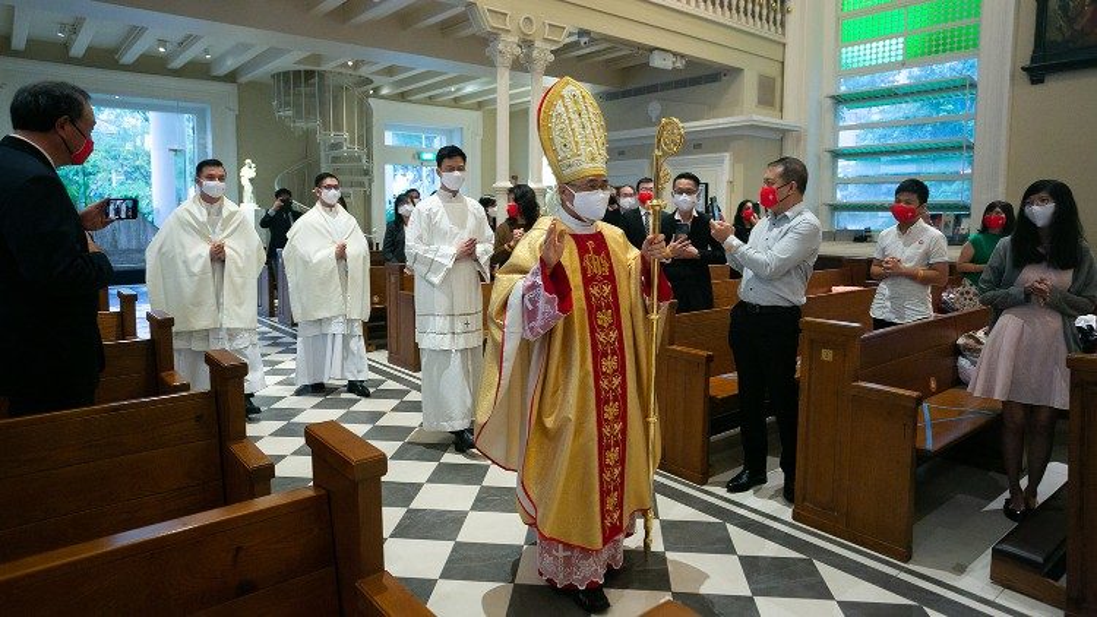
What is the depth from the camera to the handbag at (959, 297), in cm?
503.1
